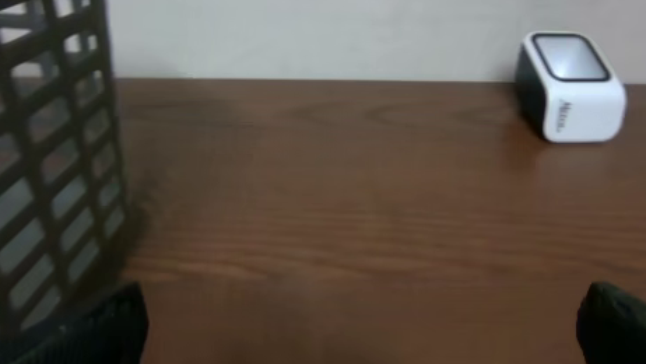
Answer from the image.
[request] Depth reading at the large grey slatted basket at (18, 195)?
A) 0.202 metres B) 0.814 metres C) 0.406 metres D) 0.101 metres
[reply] A
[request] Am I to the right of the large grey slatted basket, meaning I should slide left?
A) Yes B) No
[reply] A
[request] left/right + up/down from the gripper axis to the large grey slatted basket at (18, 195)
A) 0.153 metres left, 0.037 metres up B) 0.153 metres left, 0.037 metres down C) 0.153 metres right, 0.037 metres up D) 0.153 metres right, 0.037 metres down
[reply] B
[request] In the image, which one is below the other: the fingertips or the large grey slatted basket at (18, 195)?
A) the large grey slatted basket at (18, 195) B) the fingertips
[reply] B
